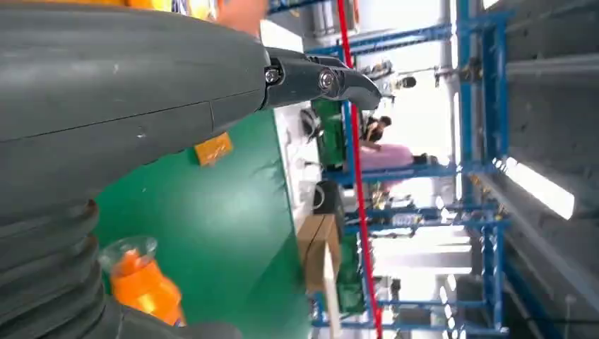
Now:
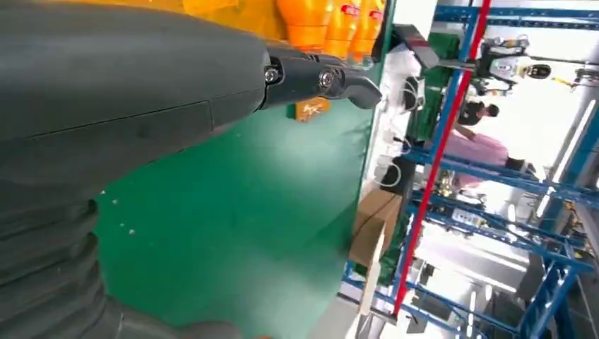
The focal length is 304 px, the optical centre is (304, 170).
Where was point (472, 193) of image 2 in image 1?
[400, 197]
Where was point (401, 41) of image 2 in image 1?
hidden
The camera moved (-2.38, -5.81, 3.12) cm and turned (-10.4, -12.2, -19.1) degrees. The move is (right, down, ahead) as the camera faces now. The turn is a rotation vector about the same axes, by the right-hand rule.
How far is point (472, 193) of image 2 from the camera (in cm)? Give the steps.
In image 1: (400, 197)
Lens distortion: small
Without the rotation = (400, 197) rotated by (10.4, 12.2, 19.1) degrees = (469, 186)
Parallax in y = 186 - 193 = -7 px, too small to triangulate
Estimated depth ≈ 271.5 cm
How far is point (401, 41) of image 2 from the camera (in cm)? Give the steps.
In image 1: hidden, so can't triangulate
Estimated depth ≈ 76.3 cm
